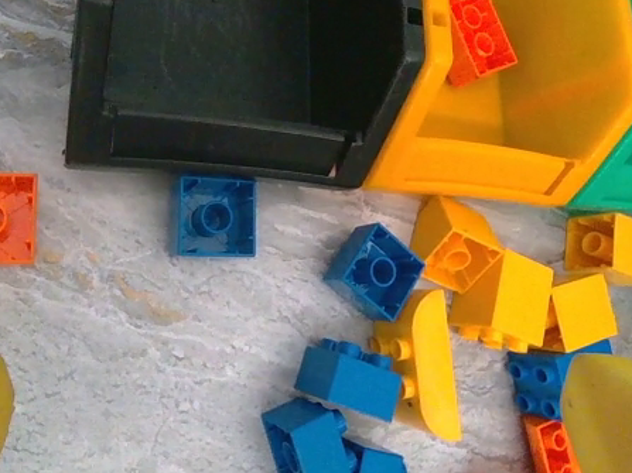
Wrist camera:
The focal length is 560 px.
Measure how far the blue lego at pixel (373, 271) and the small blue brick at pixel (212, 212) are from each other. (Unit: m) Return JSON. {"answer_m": 0.081}
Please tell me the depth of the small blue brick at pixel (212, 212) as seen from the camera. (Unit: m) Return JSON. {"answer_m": 0.231}
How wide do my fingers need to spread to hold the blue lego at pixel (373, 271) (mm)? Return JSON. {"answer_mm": 36}
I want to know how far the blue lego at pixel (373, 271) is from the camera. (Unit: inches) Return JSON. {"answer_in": 10.1}
